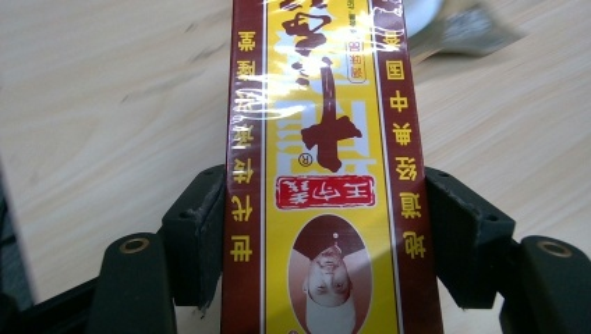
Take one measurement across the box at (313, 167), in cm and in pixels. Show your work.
Physical size ≈ 5.5 cm
Edges: (227, 167), (423, 167)
Size in pixels = 423 − 227 = 196 px
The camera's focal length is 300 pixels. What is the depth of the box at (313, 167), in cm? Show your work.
Distance = focal length × physical size / size in pixels = 300 × 5.5 / 196 = 8.4 cm
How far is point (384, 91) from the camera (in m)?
0.09
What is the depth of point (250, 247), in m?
0.08
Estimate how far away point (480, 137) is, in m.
0.18
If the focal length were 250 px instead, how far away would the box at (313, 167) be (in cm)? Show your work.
Distance = focal length × physical size / size in pixels = 250 × 5.5 / 196 = 7.0 cm
